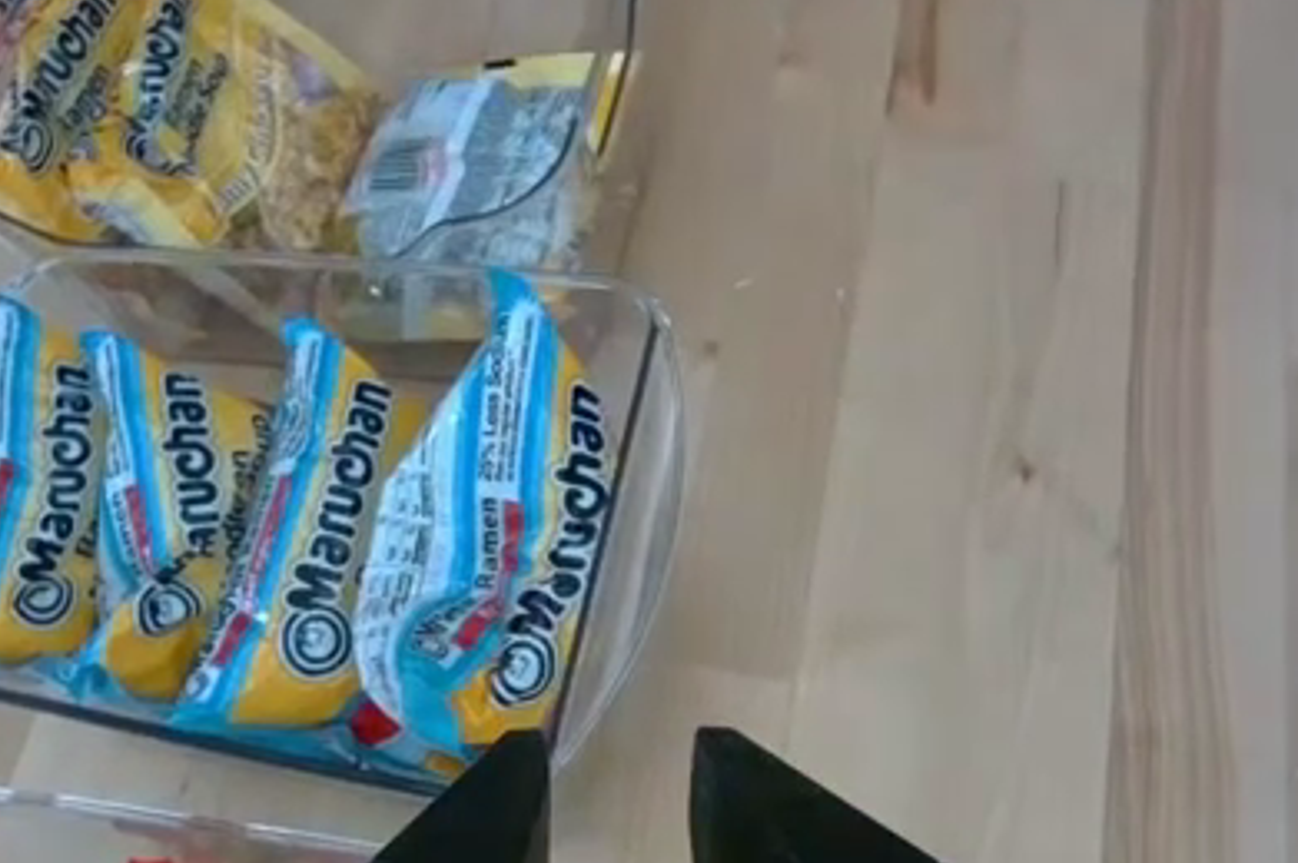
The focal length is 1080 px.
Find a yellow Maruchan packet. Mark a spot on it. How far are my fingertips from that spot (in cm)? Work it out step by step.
Where the fingertips would meet: at (614, 769), depth ≈ 11.0 cm
Yellow Maruchan packet: at (273, 682), depth ≈ 30.3 cm
Ahead = object depth − fingertip depth = 30.3 − 11.0 = 19.3 cm
Right of the fingertips ≈ -7.8 cm
Down from the fingertips ≈ 0.9 cm
Straight-line distance = √(ahead² + right² + down²) = √(19.3² + (-7.8)² + 0.9²) = 20.8 cm
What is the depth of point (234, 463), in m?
0.337
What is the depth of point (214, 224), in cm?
41.1
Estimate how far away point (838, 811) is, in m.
0.085
